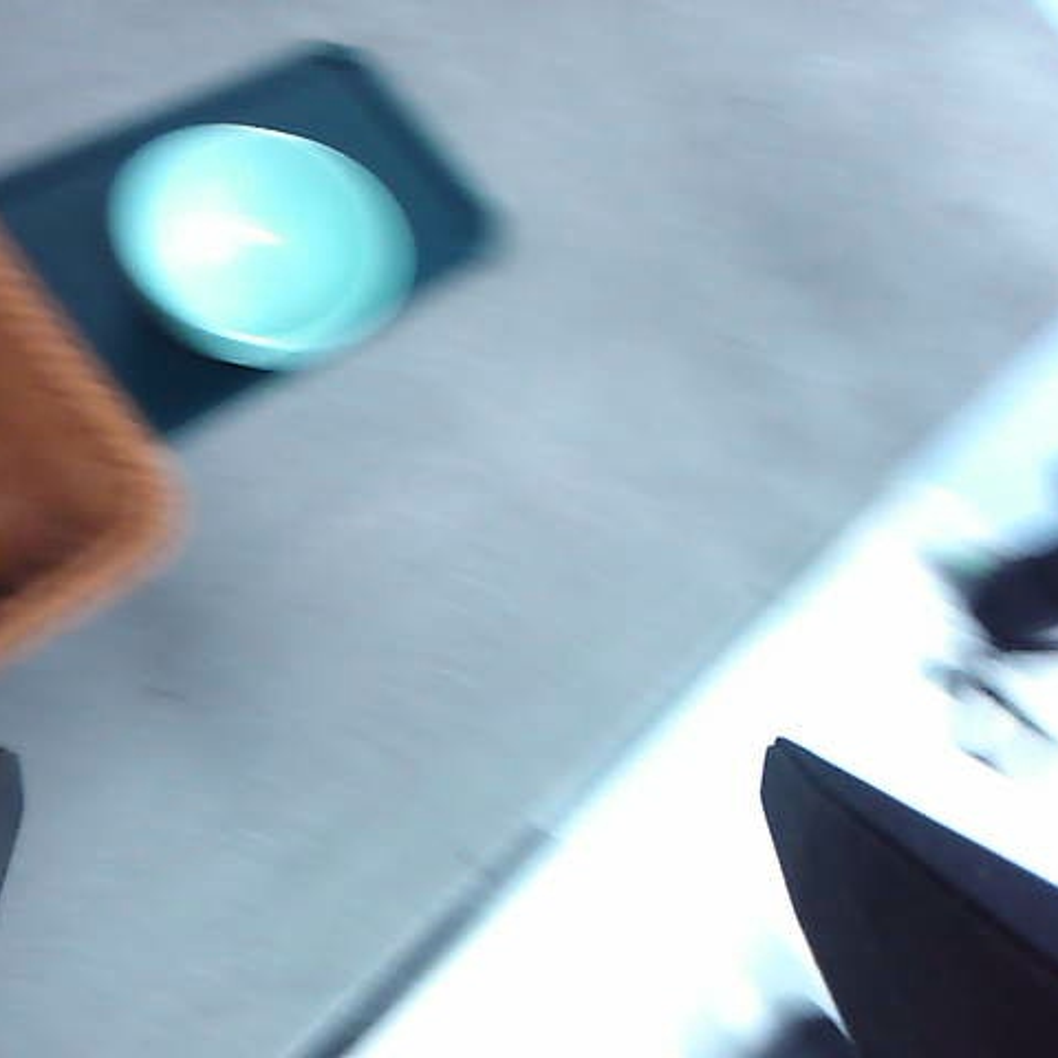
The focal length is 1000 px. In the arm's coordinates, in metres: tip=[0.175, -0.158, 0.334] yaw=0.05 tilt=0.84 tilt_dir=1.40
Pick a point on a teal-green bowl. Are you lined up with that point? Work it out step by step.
Teal-green bowl: pixel (270, 247)
Going straight down, the gripper lands at: (214, 950)
Gap right in the image ~ 0.001 m
Gap up in the image ~ 0.332 m
Image right, in the arm's axes = (cos(yaw), sin(yaw)) = (cos(0.05), sin(0.05)) = (0.999, 0.050)
Image up, in the arm's axes = (-sin(yaw), cos(yaw)) = (-0.050, 0.999)
Move = gap right * image right + gap up * image up = 0.001 * (0.999, 0.050) + 0.332 * (-0.050, 0.999) = (-0.016, 0.332) m
Goal = tip + move = (0.175, -0.158) + (-0.016, 0.332) = (0.159, 0.174) m
Distance to move = sqrt((-0.016)**2 + 0.332**2) = 0.332 m
Lined up (within 0.02 m)? 0.332 >= 0.02, so no
